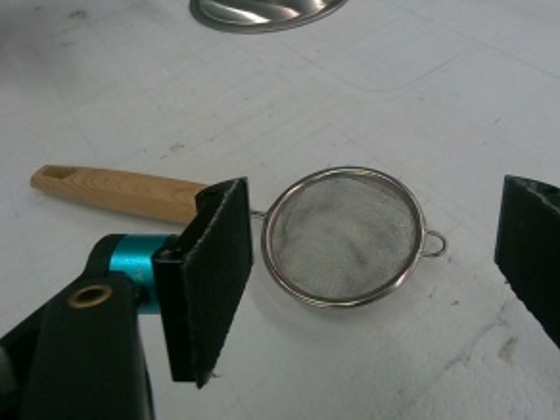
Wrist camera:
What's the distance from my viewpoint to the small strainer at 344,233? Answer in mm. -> About 189 mm.
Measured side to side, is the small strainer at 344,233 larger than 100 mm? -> Nope.
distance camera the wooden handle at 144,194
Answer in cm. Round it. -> About 19 cm.
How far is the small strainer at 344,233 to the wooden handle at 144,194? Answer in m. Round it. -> About 0.09 m.
